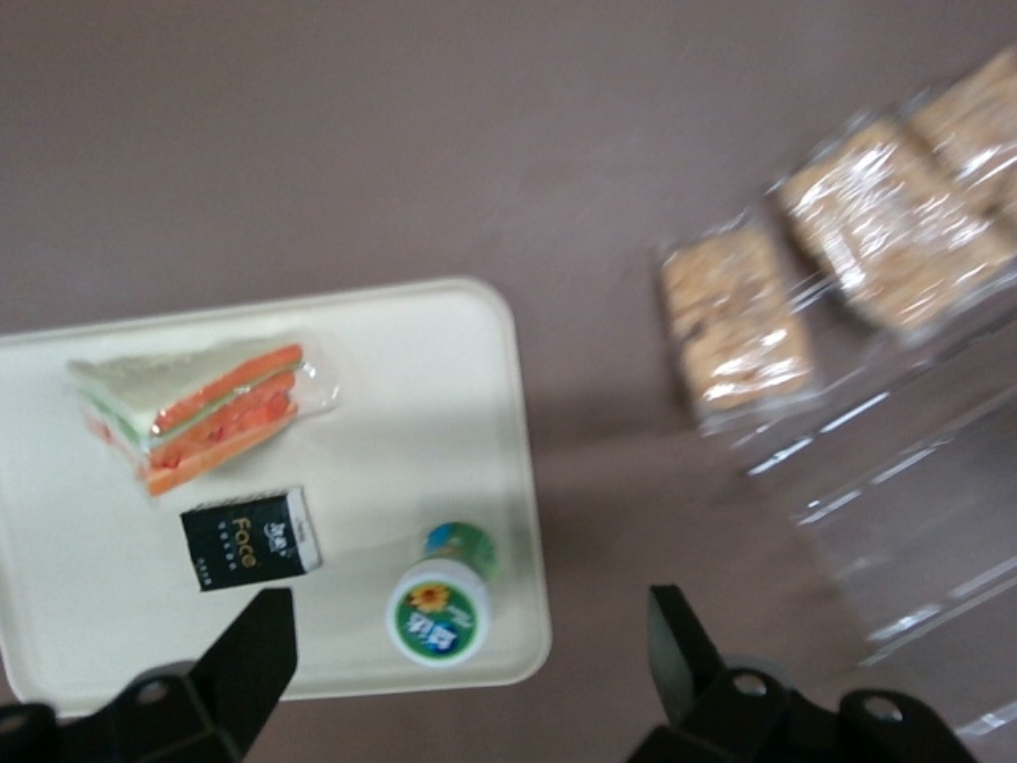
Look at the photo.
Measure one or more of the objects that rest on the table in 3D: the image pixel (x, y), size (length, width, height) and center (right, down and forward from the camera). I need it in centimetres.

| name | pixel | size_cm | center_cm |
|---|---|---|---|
| clear plastic packaging | [177, 418] | [13.2, 6.9, 10.7] | [-18.3, 1.6, 35.2] |
| clear plastic packaging | [742, 347] | [10.3, 6.5, 6.0] | [12.4, -3.4, 34.6] |

